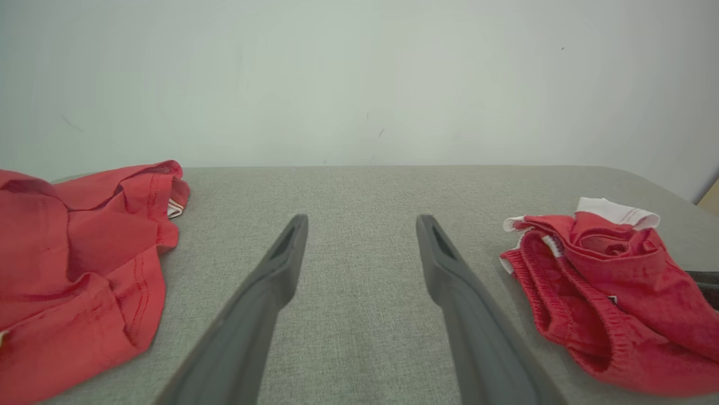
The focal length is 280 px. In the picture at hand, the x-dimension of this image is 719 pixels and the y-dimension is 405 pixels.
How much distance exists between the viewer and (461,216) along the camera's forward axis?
1.006 feet

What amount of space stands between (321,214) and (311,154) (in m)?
0.309

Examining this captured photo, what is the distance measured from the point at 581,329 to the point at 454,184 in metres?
0.229

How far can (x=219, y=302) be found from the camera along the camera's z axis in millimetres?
199

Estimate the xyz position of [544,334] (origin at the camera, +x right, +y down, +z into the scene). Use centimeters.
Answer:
(12.7, 9.6, 18.0)

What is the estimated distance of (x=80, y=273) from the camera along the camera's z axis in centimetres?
19.5

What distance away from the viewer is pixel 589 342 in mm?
171

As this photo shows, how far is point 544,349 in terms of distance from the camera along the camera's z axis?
18.6 cm

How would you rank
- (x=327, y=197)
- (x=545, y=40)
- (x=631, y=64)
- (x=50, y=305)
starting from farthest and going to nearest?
(x=631, y=64), (x=545, y=40), (x=327, y=197), (x=50, y=305)

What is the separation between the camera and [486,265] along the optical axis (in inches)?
9.67

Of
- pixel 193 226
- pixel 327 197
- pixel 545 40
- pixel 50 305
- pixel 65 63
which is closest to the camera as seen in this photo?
pixel 50 305

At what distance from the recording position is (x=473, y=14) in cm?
49.4

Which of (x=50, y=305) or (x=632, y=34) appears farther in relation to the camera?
(x=632, y=34)

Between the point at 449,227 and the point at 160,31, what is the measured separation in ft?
1.737

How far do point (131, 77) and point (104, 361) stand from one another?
1.602 feet

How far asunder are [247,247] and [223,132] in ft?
1.185

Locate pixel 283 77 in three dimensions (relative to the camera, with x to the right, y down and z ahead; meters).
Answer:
(-0.132, -0.210, 0.496)

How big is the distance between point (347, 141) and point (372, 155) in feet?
0.216

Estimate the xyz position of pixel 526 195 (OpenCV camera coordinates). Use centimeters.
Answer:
(23.1, 0.3, 36.8)

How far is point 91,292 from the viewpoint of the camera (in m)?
0.182

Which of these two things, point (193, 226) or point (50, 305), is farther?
point (193, 226)

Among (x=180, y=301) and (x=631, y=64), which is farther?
(x=631, y=64)

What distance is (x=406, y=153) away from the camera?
24.27 inches
